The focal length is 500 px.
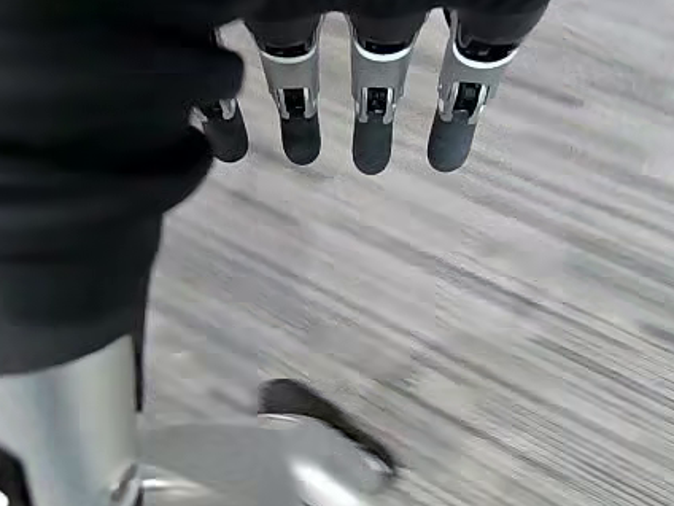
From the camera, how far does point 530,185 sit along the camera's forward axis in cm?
59.7

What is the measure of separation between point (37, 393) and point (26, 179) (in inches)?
1.12

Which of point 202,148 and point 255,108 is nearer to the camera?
point 202,148

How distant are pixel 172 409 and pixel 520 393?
1.326ft

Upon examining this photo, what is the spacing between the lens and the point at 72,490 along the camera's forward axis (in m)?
0.072

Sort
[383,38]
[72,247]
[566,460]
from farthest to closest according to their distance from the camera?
[566,460]
[383,38]
[72,247]

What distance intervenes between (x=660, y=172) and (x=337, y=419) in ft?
1.513

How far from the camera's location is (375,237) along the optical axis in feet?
1.996

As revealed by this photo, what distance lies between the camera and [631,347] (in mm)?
550

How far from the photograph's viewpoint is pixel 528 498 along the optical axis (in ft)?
1.741

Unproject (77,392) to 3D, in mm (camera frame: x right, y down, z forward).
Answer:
(-35, 19, 67)

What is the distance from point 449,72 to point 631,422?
0.536 m

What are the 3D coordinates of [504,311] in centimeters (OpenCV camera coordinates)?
(19.0, 6.7, 57.4)

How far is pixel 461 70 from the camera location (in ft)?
0.444

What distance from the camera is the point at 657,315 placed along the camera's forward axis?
0.553 m

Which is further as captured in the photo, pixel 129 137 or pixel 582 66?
pixel 582 66

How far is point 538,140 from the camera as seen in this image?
1.988 ft

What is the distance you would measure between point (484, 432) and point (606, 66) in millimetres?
448

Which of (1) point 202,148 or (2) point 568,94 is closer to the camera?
(1) point 202,148

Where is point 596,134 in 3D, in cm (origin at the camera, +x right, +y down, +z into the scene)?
(30.1, -13.7, 59.8)

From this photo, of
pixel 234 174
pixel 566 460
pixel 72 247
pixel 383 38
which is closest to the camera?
pixel 72 247

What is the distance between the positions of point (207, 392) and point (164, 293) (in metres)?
0.134

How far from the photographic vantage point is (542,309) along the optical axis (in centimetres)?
56.9
